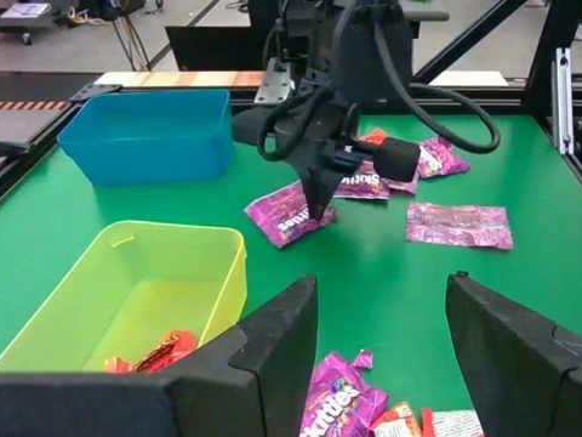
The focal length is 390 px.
required lateral move for the magenta packet at (278, 211) ... left
the yellow-green bin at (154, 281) distance (gripper tips) (m) ... 0.326
sideways offset of the reddish-pink packet at (472, 226) from fingertips (m) ... right: 0.125
fingertip plane to the magenta packet at (278, 211) (m) ... 0.321
gripper approach distance the reddish-pink packet at (472, 226) (m) ... 0.307
